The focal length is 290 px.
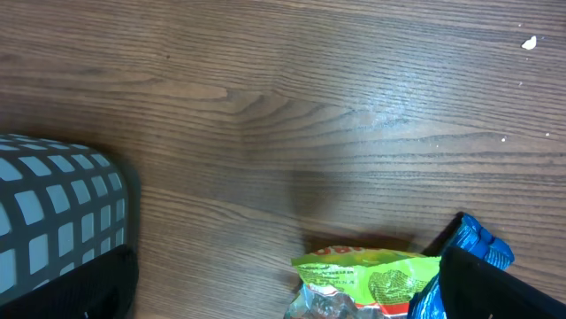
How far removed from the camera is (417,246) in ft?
0.990

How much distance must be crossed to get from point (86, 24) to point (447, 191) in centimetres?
42.6

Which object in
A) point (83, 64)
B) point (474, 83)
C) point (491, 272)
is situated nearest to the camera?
point (491, 272)

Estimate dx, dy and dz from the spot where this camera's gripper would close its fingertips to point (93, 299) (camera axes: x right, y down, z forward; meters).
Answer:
(-0.049, 0.003, -0.020)

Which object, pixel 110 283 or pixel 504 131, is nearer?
pixel 110 283

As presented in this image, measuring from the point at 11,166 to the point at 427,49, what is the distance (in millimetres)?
348

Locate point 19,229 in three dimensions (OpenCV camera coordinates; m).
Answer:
(-0.163, 0.042, 0.175)

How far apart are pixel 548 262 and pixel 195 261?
376 millimetres

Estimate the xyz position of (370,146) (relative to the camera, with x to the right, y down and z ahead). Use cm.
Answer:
(8.8, -1.4, 29.3)

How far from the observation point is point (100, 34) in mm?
313

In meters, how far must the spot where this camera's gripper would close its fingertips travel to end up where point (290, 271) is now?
0.247

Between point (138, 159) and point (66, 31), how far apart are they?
162mm

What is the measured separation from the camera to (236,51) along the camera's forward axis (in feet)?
0.975

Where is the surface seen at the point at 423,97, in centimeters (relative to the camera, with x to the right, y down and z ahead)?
(13.6, -6.2, 28.0)

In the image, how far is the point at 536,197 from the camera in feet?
0.918

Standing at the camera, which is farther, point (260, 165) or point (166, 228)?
point (166, 228)

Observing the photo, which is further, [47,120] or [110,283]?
[47,120]

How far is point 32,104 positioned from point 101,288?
1.220 feet

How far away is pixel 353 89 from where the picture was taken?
0.288 m

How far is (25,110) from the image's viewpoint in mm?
338

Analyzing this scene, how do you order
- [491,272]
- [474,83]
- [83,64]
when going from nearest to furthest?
[491,272] < [474,83] < [83,64]

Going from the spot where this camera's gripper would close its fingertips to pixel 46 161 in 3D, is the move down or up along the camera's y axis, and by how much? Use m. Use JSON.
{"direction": "up", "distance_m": 0.032}

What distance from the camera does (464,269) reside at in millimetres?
78

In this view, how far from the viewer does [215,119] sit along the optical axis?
1.018ft

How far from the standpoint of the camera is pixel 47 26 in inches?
12.60

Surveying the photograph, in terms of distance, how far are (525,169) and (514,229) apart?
0.061 metres

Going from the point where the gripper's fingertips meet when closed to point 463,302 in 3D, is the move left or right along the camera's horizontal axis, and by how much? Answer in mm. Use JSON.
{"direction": "right", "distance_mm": 50}
